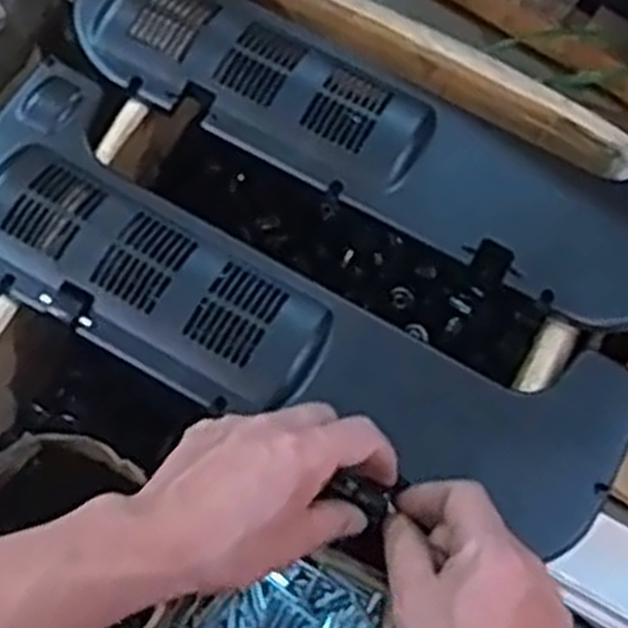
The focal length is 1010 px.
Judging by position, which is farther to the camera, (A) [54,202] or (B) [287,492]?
(A) [54,202]

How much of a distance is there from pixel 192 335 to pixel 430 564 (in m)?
0.21

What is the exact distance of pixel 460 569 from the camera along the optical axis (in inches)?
20.98

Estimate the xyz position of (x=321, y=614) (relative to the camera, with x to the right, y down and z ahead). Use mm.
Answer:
(5, 222, 750)

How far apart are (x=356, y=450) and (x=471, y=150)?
10.61 inches

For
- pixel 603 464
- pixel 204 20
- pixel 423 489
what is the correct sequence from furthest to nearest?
pixel 204 20 → pixel 603 464 → pixel 423 489

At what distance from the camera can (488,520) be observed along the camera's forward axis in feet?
1.80

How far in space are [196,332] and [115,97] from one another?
19.0 cm

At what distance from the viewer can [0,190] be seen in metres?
0.67

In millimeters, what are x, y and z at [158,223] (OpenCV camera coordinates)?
(-105, -61, 679)

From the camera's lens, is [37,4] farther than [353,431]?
Yes

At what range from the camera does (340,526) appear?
587mm

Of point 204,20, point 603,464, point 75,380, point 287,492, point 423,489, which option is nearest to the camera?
point 287,492

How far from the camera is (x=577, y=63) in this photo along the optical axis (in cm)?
170.9

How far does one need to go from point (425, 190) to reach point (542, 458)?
7.77 inches

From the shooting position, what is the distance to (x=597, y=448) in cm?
66.8

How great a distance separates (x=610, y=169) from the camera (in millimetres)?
747

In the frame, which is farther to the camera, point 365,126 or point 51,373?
point 51,373

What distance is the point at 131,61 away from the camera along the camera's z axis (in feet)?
2.35

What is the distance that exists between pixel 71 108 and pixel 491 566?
1.390ft

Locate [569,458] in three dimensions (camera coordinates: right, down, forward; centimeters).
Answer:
(16.5, 9.4, 66.6)

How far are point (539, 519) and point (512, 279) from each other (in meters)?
0.16

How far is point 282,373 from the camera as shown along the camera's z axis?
650 mm
